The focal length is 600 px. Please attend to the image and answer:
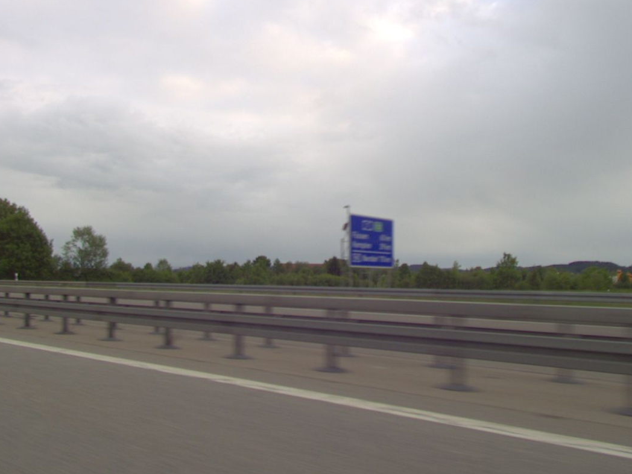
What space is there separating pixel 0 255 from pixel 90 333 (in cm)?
5579

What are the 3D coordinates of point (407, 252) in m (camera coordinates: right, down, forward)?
(4.79, 0.81, 31.49)

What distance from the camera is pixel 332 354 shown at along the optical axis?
12.1 metres

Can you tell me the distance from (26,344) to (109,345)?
166 cm

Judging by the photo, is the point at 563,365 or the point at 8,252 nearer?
the point at 563,365

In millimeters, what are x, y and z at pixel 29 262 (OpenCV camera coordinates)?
(-30033, 2577, 62402)

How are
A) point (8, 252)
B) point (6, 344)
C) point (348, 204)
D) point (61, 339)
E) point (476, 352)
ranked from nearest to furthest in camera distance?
point (476, 352), point (6, 344), point (61, 339), point (348, 204), point (8, 252)

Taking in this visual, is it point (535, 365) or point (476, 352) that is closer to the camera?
point (535, 365)

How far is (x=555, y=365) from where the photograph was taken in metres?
6.30

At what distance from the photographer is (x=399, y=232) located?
102ft

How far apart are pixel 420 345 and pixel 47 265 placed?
208 ft

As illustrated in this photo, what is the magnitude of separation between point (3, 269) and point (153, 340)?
5503 centimetres

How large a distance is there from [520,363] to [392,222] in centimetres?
2551

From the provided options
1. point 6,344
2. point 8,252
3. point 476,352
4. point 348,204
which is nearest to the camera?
point 476,352

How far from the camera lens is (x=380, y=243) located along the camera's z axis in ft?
101

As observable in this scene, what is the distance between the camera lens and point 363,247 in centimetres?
2976

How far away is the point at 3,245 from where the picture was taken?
61.5m

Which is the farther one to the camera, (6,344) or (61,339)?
(61,339)

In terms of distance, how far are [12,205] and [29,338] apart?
65558mm

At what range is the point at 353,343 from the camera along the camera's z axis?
8033 millimetres

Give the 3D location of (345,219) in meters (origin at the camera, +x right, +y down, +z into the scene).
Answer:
(1.43, -0.85, 29.57)

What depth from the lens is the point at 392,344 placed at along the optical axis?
760 centimetres

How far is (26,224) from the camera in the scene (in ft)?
213
